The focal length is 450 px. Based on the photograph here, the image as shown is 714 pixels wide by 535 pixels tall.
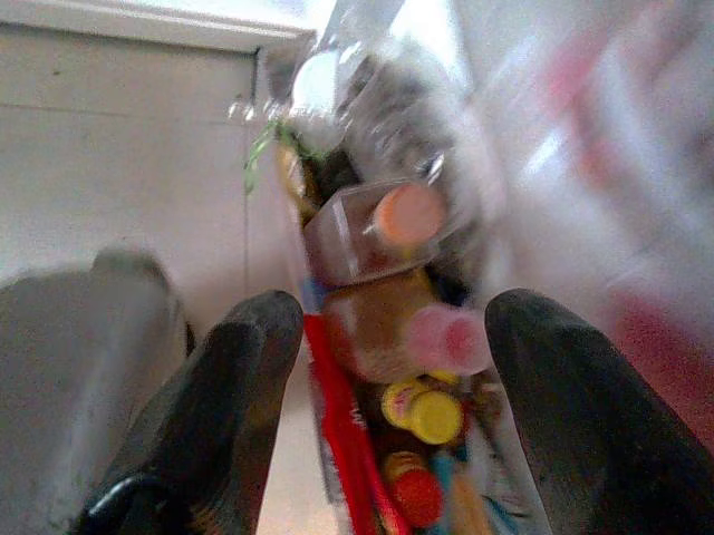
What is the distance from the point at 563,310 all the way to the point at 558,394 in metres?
0.020

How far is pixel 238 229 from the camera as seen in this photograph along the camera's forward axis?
0.593 metres

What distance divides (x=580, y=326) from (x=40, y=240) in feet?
1.958

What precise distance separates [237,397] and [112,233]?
556 mm

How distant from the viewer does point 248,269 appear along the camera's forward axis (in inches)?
23.53

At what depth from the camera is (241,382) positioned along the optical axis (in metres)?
0.067

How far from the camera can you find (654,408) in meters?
0.061

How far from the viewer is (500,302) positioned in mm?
98

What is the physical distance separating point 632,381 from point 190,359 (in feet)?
0.218

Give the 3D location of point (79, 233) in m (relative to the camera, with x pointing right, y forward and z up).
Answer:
(-0.326, 0.531, 0.033)

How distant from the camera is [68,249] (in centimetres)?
52.6

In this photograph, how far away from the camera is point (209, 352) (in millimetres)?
70

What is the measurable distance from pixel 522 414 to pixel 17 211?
23.80 inches

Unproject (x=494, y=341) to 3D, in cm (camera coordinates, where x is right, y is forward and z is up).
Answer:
(3.0, 9.8, -1.7)

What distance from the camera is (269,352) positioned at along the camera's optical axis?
7.7cm

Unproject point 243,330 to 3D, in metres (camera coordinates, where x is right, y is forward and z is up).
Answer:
(-0.018, 0.073, -0.011)

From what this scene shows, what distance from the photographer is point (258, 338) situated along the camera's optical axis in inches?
2.89
